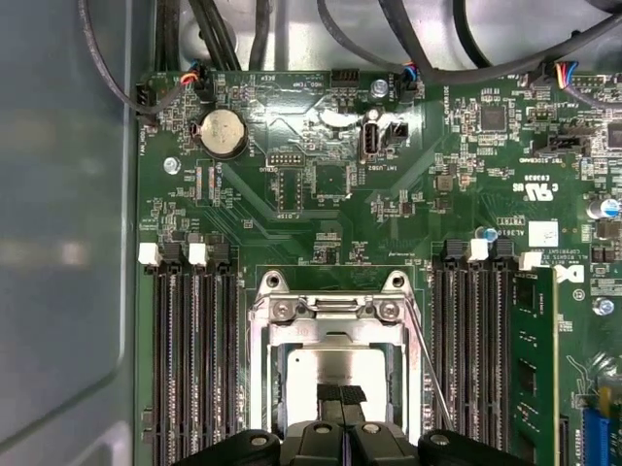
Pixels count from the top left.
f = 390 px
(1) Give me the depth of pixel column 535, row 229. Use cm. A rough figure will do. Number only.
Solution: 17
(2) Give me the depth of pixel column 479, row 340. Use cm. A rough figure will do. Number only.
Solution: 17
(3) Give me the depth of pixel column 302, row 18. Use cm. A rough figure will do. Number only.
Solution: 19
(4) Give me the depth of pixel column 403, row 177. Use cm. A rough figure will do. Number only.
Solution: 17
(5) Give me the depth of pixel column 164, row 332. Use cm. A rough figure will do. Number only.
Solution: 17
(6) Give me the depth of pixel column 137, row 335. Use cm. A rough figure will do. Number only.
Solution: 17
(7) I'd like to know the distance between pixel column 535, row 229 and pixel column 403, row 177. Use cm. A rough figure will do. Number only.
Solution: 6
